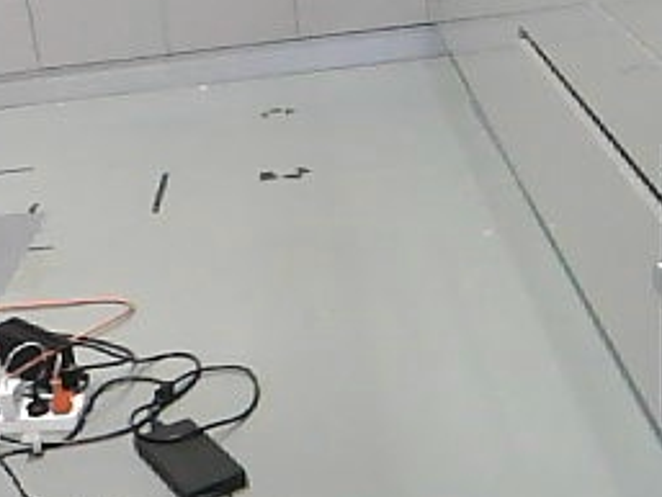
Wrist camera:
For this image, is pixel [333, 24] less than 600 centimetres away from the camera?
yes
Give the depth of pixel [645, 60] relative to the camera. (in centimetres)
It's roughly 164.6 centimetres from the lens.
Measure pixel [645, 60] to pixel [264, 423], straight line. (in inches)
The distance is about 32.0 inches.
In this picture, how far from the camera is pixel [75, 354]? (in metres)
Depth: 2.309 metres.
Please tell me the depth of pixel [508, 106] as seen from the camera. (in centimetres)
It's about 281.2 centimetres away.
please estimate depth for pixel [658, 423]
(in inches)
About 68.3 inches from the camera.
